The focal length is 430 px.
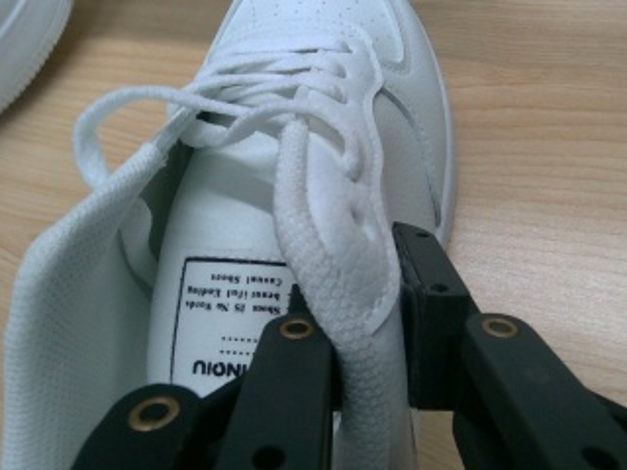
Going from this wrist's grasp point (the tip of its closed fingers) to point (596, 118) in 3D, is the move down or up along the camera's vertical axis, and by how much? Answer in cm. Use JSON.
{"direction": "up", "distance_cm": 5.8}

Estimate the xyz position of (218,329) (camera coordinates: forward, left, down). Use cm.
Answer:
(10.2, 2.2, 2.3)

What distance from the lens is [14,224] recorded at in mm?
257

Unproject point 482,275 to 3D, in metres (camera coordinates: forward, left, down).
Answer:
(0.162, -0.066, 0.016)

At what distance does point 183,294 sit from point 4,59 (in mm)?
276

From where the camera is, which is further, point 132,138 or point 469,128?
point 132,138

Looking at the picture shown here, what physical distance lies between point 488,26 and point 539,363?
0.20 m

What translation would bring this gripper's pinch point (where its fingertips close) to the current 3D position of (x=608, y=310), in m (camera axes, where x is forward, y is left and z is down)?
(0.033, -0.090, 0.018)

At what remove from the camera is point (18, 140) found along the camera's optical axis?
0.29m

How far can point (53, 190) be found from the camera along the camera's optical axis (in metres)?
0.26

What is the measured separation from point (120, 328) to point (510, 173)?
0.510 feet

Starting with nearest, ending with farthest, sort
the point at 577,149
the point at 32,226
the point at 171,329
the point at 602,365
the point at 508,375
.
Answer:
the point at 508,375 → the point at 171,329 → the point at 602,365 → the point at 577,149 → the point at 32,226

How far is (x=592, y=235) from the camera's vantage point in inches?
6.13

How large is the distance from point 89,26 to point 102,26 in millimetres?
14

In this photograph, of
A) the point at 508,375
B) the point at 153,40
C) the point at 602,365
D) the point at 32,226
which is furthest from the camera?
the point at 153,40

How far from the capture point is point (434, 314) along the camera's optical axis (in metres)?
0.07

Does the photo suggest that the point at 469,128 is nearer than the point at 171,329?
No

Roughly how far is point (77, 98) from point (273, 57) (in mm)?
222

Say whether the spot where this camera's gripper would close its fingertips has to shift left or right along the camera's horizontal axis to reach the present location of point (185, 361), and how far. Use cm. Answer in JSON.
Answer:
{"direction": "left", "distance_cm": 4.4}

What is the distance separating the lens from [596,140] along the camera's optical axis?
0.554 feet

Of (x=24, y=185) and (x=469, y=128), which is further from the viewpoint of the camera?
(x=24, y=185)

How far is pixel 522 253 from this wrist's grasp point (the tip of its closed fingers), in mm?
83

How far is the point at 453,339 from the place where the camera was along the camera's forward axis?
2.96 inches

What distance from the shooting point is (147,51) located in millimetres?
284

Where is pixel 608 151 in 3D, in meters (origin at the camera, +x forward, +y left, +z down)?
(0.165, -0.119, -0.034)

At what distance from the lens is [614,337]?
14.1cm

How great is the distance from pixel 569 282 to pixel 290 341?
0.13m
